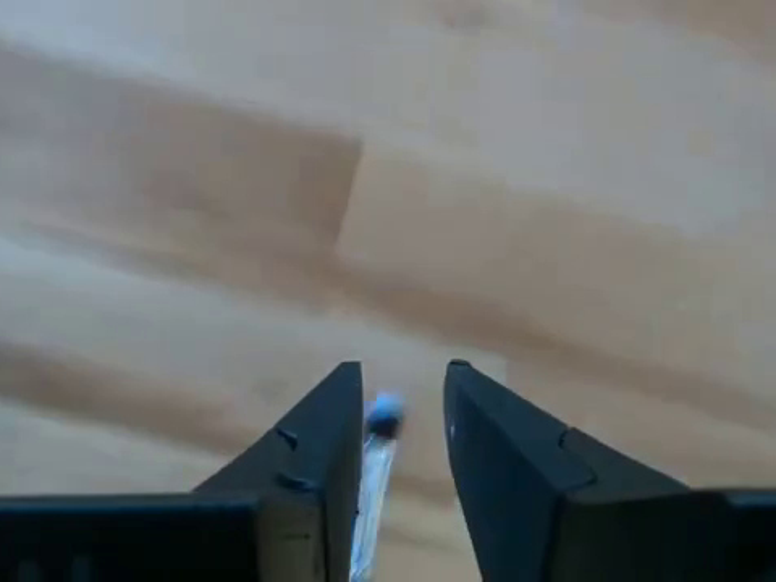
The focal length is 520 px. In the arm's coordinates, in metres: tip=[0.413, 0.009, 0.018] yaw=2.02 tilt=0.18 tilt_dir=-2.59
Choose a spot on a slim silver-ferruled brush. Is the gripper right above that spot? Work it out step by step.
Slim silver-ferruled brush: pixel (385, 417)
Spot straight below the gripper: (405, 345)
Offset right in the picture: about -0.005 m
Offset up in the picture: about -0.020 m
Picture right, in the arm's axes = (cos(yaw), sin(yaw)) = (cos(2.02), sin(2.02)) = (-0.434, 0.901)
Picture up, in the arm's axes = (-sin(yaw), cos(yaw)) = (-0.901, -0.434)
Move = offset right * picture right + offset up * picture up = -0.005 * (-0.434, 0.901) + (-0.020) * (-0.901, -0.434) = (0.020, 0.004) m
Target = tip + move = (0.413, 0.009) + (0.020, 0.004) = (0.433, 0.013) m
Distance to move = sqrt(0.020^2 + 0.004^2) = 0.02040 m
Lined up (within 0.02 m)? 0.02040 >= 0.02, so no
